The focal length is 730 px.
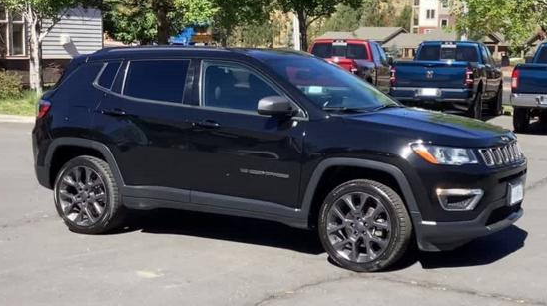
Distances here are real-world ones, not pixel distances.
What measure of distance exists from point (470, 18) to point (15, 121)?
46.4ft

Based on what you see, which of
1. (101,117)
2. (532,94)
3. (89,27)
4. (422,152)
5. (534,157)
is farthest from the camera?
(89,27)

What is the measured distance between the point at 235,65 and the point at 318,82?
74cm

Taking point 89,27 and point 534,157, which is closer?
point 534,157

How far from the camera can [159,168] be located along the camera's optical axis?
6.45 metres

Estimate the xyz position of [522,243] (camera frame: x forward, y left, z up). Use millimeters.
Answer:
(6670, -2271, -828)

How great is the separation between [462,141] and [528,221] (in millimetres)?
2536

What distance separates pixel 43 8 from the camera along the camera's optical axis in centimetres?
1920

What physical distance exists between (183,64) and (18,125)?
1214 cm

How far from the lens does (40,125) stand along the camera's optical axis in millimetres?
7167

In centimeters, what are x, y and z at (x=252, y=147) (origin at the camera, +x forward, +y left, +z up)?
(597, 17, 5)

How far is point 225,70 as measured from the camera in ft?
20.7

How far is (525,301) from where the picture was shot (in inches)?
201

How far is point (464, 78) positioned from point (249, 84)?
10249 millimetres

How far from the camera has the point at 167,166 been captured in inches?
252

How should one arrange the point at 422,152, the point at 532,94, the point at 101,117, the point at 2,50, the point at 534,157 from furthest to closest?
the point at 2,50 > the point at 532,94 > the point at 534,157 > the point at 101,117 > the point at 422,152

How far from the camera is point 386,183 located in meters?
5.70

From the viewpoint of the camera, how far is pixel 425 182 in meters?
5.37

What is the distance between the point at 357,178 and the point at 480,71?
12.0 metres

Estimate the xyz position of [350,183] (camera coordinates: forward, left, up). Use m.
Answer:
(5.71, -0.60, -0.24)

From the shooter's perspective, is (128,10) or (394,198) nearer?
(394,198)

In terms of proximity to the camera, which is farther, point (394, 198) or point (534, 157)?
point (534, 157)

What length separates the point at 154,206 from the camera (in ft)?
21.5
